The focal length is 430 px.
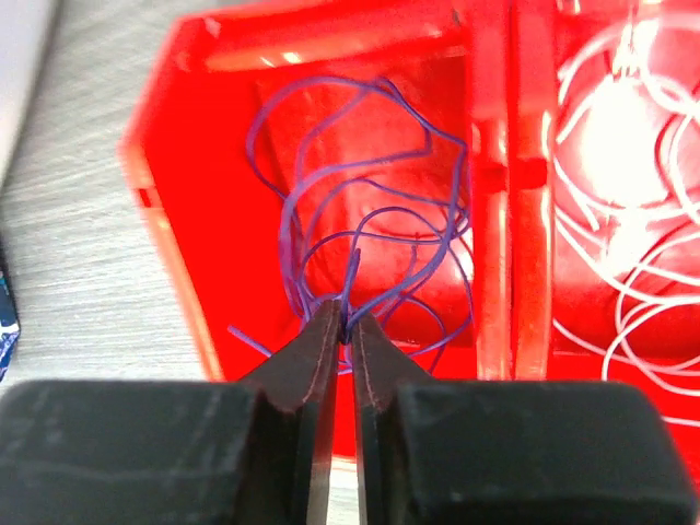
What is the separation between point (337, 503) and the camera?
32.0 cm

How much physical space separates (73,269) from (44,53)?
0.453 ft

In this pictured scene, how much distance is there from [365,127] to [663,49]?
10.8 centimetres

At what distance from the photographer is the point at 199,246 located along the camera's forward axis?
0.526 feet

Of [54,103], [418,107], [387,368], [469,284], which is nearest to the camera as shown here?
[387,368]

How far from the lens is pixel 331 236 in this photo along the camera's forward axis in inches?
8.47

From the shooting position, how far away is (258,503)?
0.121ft

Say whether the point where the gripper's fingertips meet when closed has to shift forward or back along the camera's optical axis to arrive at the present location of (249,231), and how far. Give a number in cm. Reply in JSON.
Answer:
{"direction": "forward", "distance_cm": 4.0}

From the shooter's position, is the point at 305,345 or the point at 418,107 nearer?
the point at 305,345

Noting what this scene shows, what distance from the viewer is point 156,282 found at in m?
0.27

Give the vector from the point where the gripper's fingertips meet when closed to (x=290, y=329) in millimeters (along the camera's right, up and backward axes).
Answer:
(-29, -17, -72)

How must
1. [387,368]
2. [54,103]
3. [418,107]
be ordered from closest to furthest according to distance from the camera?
[387,368], [418,107], [54,103]

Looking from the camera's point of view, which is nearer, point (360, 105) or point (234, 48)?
point (234, 48)

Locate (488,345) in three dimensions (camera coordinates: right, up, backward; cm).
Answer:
(4.0, -2.4, -12.6)

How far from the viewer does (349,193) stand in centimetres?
20.3

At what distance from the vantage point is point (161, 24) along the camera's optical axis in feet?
0.64

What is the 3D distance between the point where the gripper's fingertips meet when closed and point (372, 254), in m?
0.07

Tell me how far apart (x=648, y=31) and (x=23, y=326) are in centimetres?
43.1

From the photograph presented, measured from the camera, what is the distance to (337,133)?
19.1cm

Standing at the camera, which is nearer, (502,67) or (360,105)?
(502,67)

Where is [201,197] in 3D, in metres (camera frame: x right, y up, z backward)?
(-0.057, 0.024, -0.161)

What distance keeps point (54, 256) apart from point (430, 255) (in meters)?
0.26

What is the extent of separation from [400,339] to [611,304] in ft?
0.33

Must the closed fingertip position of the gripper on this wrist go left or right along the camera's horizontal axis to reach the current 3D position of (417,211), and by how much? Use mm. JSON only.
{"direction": "right", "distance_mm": 33}

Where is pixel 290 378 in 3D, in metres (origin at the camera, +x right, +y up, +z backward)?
(-0.012, -0.022, -0.082)

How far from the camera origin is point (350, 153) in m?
0.19

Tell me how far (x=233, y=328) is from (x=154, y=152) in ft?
0.25
